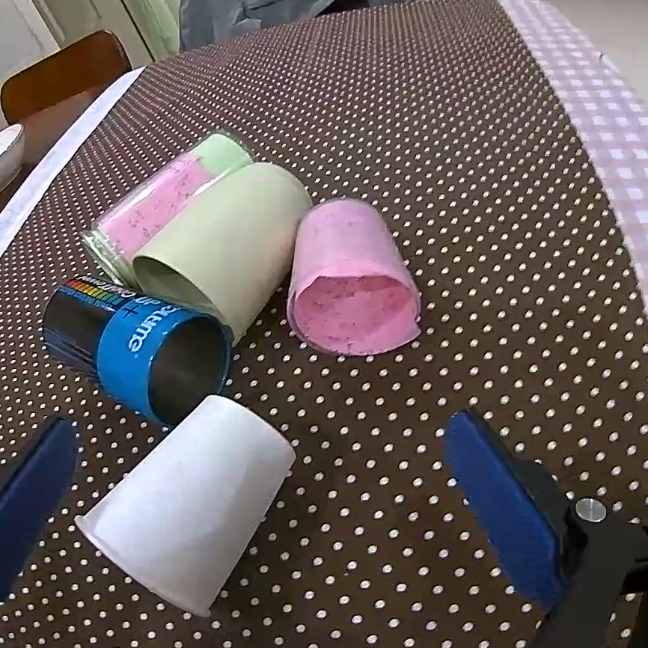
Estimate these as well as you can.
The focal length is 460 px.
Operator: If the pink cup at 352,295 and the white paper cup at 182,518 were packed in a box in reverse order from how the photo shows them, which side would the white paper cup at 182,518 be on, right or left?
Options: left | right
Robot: right
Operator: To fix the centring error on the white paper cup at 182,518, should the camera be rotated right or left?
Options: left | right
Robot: left
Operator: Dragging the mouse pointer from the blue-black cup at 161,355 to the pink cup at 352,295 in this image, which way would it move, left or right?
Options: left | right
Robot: right
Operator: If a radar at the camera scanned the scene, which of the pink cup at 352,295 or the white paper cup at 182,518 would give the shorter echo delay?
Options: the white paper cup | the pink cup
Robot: the white paper cup
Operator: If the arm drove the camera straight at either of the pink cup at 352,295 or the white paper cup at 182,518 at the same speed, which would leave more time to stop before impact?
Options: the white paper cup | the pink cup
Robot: the pink cup
